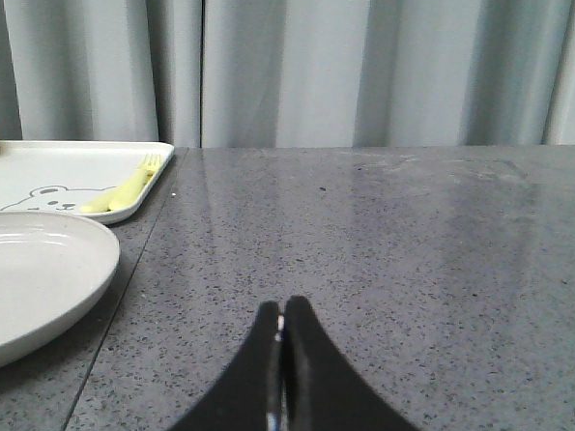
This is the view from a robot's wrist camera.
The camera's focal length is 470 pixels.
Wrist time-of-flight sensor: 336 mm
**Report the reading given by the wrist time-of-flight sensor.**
The wrist time-of-flight sensor reads 336 mm.

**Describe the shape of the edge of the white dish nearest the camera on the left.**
Its visible edge is curved, like part of a circle or oval.

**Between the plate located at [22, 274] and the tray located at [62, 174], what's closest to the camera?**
The plate

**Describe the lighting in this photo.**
Fairly even, with soft shadows

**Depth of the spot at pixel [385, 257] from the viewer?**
Approximately 383 millimeters

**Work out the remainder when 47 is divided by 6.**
The remainder is 5, because 6 times 7 is 42 and 47 minus 42 is 5.

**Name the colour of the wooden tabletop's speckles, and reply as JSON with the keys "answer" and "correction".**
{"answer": "dark and light grey", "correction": "The tabletop isn't wooden; it has a speckled grey, granite-like surface."}

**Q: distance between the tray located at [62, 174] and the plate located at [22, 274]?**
Approximately 239 millimeters

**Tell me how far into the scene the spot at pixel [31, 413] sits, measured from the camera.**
Approximately 230 millimeters

